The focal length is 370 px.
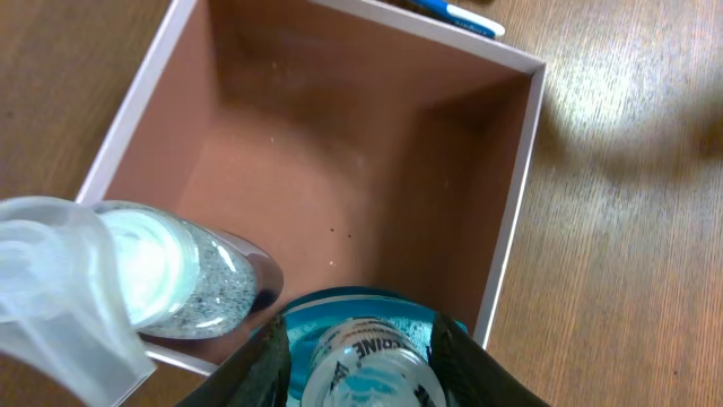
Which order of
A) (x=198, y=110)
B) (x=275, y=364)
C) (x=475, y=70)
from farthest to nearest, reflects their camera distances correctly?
(x=198, y=110) > (x=475, y=70) > (x=275, y=364)

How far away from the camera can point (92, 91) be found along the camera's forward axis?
0.874 feet

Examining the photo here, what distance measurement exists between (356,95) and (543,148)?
0.149 metres

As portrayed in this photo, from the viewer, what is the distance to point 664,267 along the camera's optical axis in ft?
0.887

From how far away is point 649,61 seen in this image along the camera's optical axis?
30.0cm

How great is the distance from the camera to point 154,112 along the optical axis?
18.7 cm

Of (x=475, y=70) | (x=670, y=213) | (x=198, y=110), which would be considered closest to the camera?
(x=475, y=70)

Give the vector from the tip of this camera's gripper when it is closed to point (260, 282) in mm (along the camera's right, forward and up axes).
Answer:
(-45, 71, -1)

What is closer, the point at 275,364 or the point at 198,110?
the point at 275,364

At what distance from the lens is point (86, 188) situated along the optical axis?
16.4 cm

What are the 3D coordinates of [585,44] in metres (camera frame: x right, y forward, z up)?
(0.184, 0.299, 0.132)

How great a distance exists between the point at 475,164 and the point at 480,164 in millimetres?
12

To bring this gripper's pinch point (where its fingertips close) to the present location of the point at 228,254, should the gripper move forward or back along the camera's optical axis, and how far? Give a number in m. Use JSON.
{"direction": "forward", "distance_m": 0.061}

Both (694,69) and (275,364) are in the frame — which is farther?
(694,69)

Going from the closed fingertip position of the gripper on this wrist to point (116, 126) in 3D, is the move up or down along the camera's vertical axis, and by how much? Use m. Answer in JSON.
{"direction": "up", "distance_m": 0.070}

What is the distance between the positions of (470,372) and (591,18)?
349mm

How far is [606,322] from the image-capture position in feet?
0.853

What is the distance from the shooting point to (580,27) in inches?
11.89

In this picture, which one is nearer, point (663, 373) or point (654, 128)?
point (663, 373)

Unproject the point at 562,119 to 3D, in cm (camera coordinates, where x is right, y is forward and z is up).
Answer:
(15.7, 28.6, 6.7)

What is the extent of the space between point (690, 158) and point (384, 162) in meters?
0.244

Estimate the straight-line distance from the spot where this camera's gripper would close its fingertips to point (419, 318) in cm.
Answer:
3.8

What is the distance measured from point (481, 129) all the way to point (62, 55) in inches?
12.41

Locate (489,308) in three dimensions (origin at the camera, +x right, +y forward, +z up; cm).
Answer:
(5.8, 16.6, -4.7)

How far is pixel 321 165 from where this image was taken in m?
0.267

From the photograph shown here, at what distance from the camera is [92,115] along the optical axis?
0.263 metres

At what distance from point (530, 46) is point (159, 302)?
312mm
